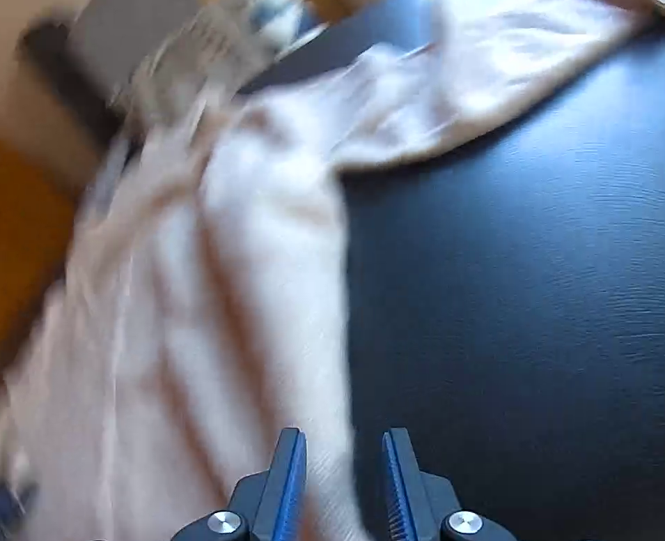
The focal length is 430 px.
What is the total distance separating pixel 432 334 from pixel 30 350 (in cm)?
59.1

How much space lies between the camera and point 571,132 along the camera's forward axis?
0.215 metres

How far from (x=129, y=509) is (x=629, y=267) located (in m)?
0.308

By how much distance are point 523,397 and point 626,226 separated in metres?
0.096

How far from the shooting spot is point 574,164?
201 millimetres

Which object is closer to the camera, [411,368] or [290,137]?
[411,368]

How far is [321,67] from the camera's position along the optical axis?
451mm

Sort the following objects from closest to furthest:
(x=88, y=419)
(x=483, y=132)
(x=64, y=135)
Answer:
(x=483, y=132)
(x=88, y=419)
(x=64, y=135)

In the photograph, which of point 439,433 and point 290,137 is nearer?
point 439,433

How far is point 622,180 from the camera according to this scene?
7.11 inches

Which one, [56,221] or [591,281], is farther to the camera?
[56,221]

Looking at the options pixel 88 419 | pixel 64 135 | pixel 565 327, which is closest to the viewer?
pixel 565 327

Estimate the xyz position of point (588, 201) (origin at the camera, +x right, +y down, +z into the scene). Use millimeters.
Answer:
(127, -38, 186)

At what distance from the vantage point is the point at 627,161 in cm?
18.4

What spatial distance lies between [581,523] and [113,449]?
0.290 meters

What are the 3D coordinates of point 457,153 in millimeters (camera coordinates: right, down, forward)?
(77, -75, 256)

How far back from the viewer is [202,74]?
2.778 ft

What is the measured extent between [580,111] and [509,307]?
0.143 m

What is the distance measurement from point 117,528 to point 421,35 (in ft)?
1.598

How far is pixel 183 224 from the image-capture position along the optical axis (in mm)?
354

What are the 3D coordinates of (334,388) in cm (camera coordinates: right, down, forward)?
(0.1, 5.6, 20.0)

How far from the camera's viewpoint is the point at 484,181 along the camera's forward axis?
229 mm

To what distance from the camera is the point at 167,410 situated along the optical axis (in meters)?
0.246
